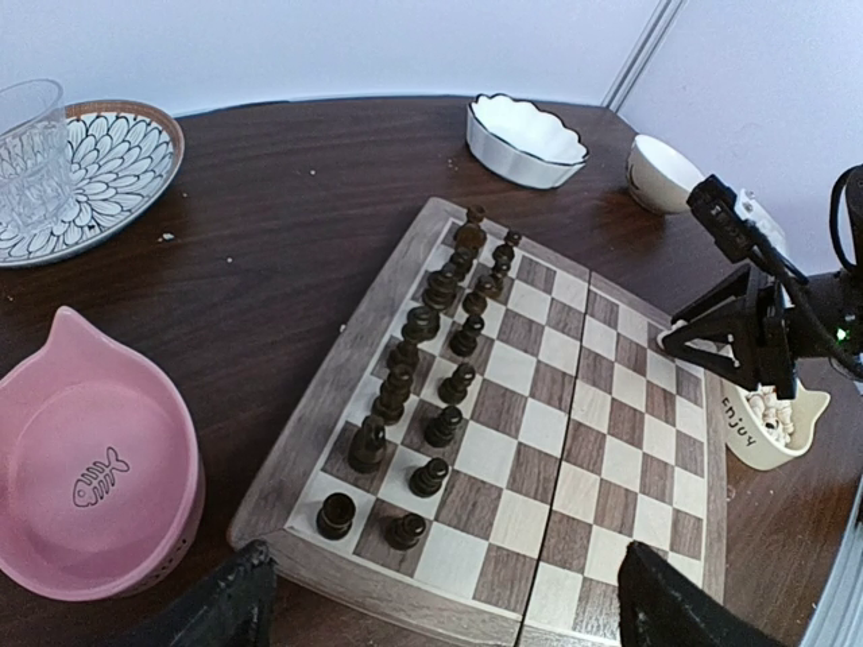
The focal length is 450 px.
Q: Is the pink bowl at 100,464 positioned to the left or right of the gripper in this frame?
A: Left
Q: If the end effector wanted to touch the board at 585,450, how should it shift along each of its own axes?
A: Right by 8.2 centimeters, then down by 8.1 centimeters, then forward by 14.5 centimeters
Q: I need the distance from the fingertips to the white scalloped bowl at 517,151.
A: ~39.5 centimeters
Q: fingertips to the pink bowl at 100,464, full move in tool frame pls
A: Left by 17.7 centimeters, then down by 4.6 centimeters, then forward by 7.2 centimeters
